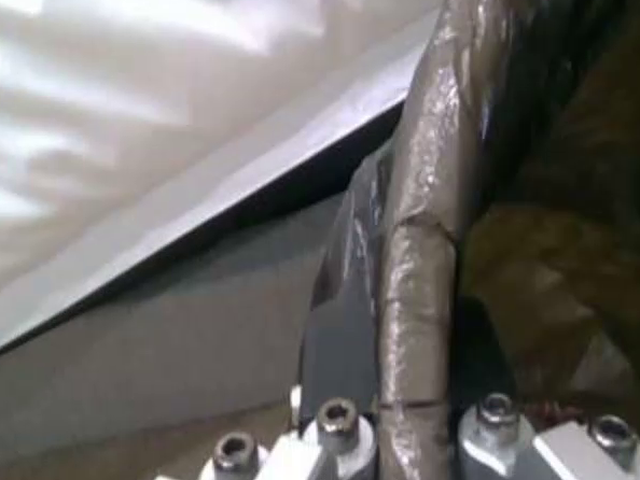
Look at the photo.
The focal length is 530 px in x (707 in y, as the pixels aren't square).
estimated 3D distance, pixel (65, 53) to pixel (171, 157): 7.8 centimeters
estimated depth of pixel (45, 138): 31.8 centimeters
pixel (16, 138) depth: 31.3 centimeters
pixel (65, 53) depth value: 30.6 centimeters
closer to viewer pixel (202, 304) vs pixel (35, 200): Pixel (35, 200)
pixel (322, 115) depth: 38.5 centimeters
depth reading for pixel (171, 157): 35.7 centimeters
